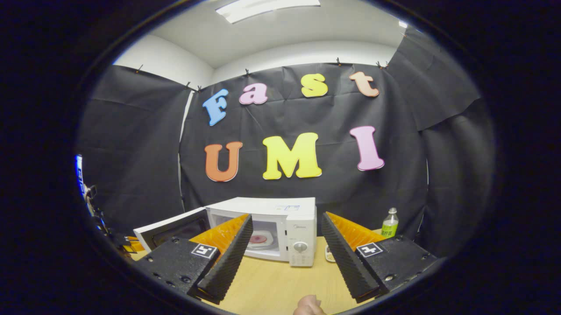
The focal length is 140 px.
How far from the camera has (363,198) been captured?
703 millimetres

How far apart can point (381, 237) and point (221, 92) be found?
4.639 feet

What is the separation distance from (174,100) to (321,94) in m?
1.343

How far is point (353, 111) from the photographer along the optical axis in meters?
0.797

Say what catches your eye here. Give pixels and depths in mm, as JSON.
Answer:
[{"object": "white microwave oven", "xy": [286, 219], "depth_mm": 383}, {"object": "green bottle", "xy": [388, 223], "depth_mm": 355}]

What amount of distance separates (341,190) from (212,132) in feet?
3.491

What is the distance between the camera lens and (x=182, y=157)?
1.031 metres

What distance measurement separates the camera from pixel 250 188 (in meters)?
0.913

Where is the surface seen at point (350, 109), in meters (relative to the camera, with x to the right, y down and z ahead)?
(0.468, -0.392, 0.802)

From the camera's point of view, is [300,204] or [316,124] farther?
[316,124]

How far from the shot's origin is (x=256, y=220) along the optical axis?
435mm

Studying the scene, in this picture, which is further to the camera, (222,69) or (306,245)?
(222,69)

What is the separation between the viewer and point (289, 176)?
87.0 cm

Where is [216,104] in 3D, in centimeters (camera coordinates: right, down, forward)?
(-57.7, -56.1, 105.5)

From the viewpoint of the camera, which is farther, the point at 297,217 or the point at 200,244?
the point at 297,217

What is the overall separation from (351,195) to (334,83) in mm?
921

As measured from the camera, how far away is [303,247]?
0.353 metres

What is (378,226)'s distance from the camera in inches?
24.82
